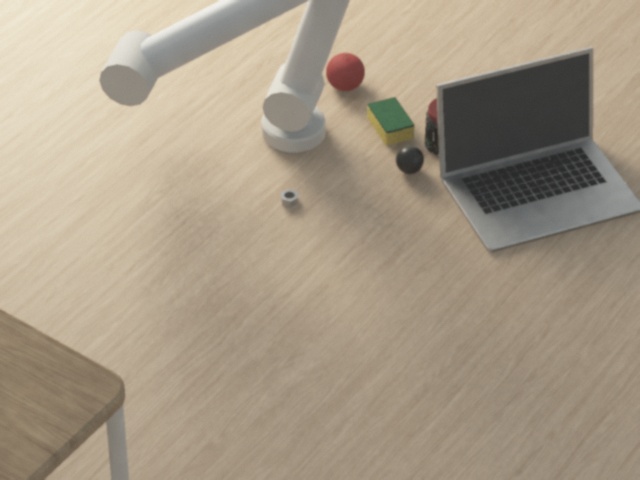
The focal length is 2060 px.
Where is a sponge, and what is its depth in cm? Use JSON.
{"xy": [390, 121], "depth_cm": 413.9}
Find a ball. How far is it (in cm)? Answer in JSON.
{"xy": [409, 159], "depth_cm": 404.0}
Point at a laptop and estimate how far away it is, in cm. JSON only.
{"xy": [527, 152], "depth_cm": 410.4}
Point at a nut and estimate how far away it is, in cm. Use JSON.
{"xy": [289, 195], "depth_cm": 402.0}
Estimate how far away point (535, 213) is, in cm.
398.3
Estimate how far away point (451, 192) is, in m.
4.026
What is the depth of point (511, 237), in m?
3.933
